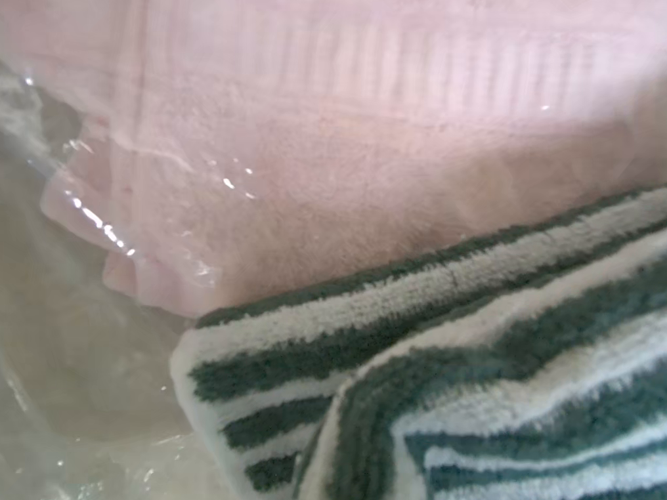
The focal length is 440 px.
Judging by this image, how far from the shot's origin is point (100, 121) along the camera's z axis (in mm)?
139

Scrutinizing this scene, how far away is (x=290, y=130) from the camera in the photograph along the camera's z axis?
0.12 metres

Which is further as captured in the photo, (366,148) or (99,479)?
(99,479)

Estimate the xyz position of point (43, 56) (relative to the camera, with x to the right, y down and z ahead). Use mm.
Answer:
(-79, -50, 140)

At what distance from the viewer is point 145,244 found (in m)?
0.14

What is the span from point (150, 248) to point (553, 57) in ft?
0.41

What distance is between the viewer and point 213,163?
0.13 meters

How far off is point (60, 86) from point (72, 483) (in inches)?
4.32

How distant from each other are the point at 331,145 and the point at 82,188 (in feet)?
0.24

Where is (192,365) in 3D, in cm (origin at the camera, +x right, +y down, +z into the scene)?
(-3.9, 3.1, 13.2)

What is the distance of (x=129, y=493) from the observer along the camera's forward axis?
14.4 centimetres

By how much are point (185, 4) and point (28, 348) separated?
4.07 inches

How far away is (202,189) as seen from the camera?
0.14 metres

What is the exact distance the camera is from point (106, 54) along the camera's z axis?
138 millimetres

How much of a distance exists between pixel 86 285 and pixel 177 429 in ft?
0.16

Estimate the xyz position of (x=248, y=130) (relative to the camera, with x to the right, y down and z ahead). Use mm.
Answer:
(-22, -31, 129)

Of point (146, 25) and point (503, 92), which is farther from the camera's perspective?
point (146, 25)

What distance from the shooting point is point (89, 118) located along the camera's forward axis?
139 mm

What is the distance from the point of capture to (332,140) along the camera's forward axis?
12.2 cm

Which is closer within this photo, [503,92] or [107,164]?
[503,92]
